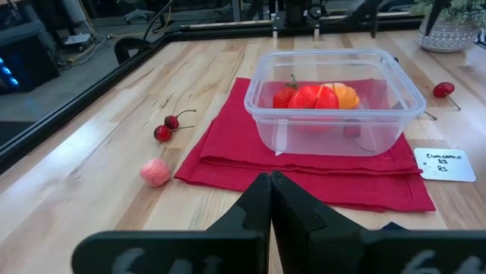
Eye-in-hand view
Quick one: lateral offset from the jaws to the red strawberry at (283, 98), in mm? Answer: About 42 millimeters right.
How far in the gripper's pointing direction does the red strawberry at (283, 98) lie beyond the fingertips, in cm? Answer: About 24 centimeters along the axis.
